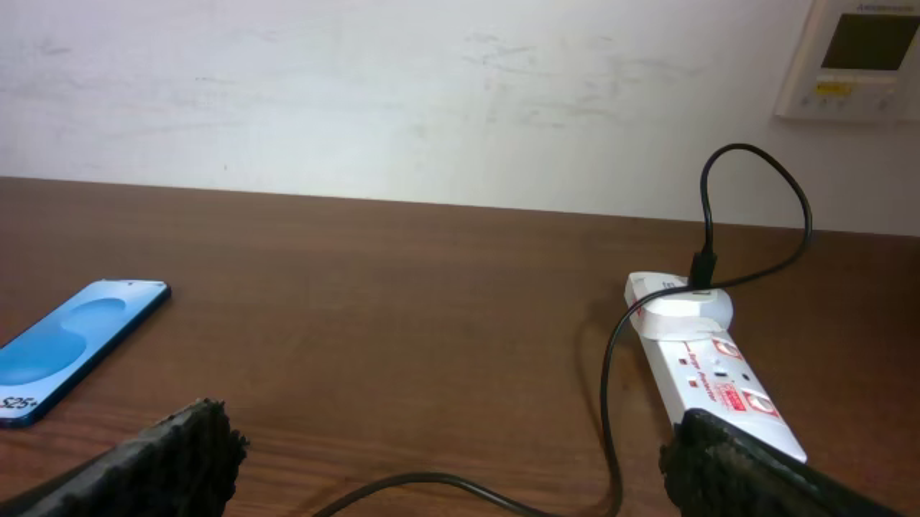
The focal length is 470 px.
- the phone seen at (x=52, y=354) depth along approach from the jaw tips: 20.5 cm
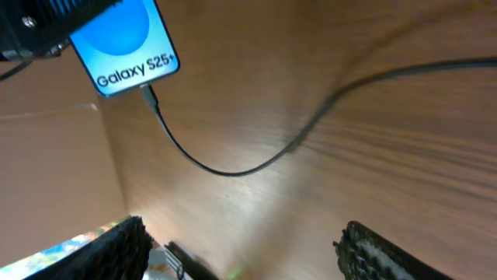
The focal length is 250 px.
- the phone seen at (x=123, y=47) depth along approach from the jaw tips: 14.2 cm
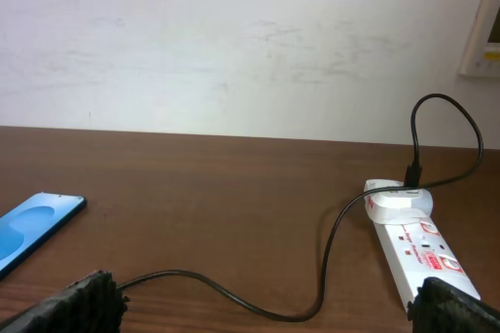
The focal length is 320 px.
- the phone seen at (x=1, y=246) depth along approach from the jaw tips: 19.1 cm
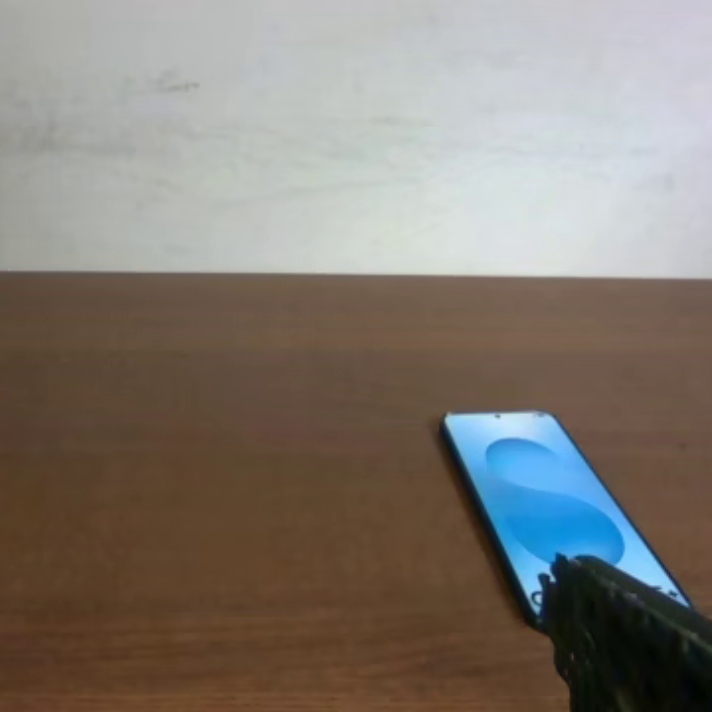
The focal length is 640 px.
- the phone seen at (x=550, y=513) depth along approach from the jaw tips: 20.3 cm
